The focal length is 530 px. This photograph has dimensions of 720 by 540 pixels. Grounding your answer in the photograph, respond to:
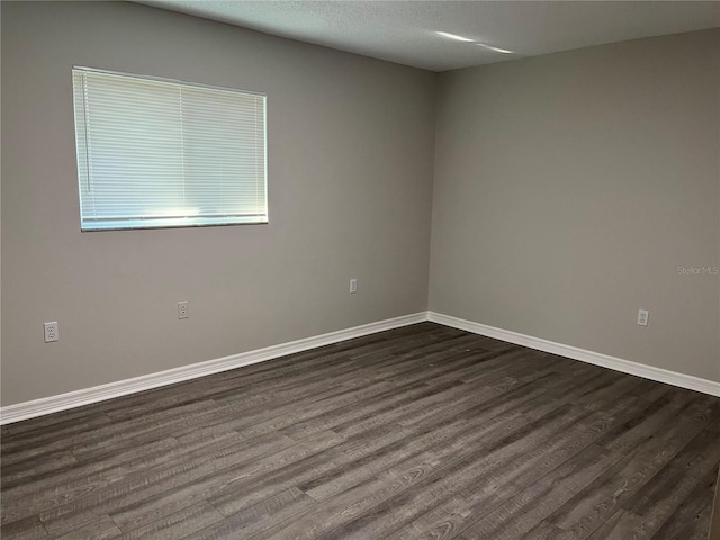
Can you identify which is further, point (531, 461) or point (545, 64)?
point (545, 64)

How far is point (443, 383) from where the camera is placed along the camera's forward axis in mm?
3676

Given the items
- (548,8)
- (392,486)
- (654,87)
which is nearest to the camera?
(392,486)

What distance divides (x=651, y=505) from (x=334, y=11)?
304cm

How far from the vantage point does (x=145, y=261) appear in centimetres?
335

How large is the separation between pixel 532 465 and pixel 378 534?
96 centimetres

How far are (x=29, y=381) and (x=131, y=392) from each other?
22.7 inches

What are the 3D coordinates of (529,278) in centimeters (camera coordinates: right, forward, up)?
(144, 449, -7)

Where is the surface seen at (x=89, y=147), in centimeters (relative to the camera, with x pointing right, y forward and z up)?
(-157, 305, 71)

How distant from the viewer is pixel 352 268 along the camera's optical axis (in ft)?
15.0

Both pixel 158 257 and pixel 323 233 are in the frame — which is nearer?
pixel 158 257

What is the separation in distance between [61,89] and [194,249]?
120 centimetres

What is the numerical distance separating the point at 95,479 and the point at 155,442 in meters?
0.38

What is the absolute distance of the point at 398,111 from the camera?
4.69 m

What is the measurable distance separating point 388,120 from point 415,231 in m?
1.07

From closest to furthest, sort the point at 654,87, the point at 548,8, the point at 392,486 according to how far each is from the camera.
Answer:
the point at 392,486, the point at 548,8, the point at 654,87

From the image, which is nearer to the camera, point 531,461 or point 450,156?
point 531,461

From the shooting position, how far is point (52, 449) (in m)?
2.68

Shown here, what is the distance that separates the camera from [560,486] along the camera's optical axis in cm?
246

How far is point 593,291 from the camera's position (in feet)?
13.4

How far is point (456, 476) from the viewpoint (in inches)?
99.3

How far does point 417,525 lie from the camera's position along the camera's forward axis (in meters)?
2.16

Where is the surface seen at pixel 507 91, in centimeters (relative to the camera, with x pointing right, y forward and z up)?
(125, 444, 151)
